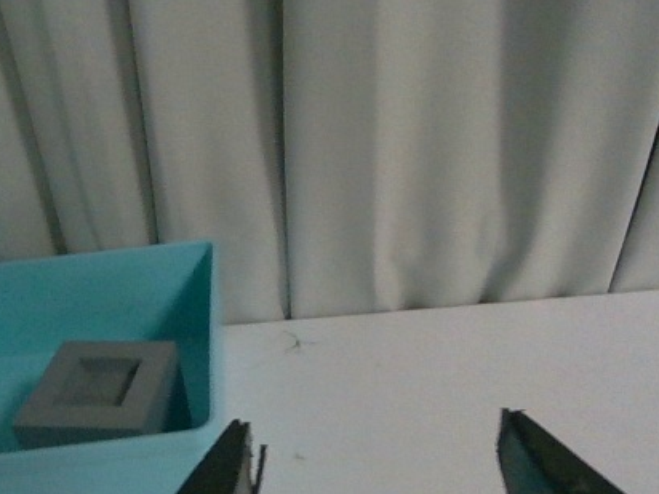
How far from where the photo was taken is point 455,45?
0.49 meters

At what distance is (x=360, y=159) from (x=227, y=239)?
14.1 cm

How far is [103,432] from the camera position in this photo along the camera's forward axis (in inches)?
15.50

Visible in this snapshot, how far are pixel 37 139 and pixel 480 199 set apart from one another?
14.84 inches

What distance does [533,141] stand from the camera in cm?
54.2

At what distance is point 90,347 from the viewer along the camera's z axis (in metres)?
0.46

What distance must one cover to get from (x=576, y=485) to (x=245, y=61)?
1.491 feet

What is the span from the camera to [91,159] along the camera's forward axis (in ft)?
1.64

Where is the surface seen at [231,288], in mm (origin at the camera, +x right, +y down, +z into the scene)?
(-94, 40, 600)

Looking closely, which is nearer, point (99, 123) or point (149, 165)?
point (99, 123)

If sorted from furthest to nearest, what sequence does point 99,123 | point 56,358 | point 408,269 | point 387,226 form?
point 408,269 > point 387,226 > point 99,123 > point 56,358

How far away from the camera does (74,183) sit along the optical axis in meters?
0.52

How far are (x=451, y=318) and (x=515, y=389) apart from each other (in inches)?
4.18

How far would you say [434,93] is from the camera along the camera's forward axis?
0.51 m

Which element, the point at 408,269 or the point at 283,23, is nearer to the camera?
the point at 283,23

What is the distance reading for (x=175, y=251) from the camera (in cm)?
55.5

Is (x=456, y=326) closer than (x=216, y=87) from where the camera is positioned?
No

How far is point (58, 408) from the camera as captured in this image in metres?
0.41

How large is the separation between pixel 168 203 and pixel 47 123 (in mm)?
113

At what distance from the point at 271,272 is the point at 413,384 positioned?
166 mm

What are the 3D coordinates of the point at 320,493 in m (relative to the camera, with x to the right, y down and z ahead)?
(-0.006, 0.178, 0.449)

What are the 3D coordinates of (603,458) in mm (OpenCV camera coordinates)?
(203, 156, 470)

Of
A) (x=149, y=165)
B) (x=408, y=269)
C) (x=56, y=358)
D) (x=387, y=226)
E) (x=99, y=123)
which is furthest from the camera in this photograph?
(x=408, y=269)
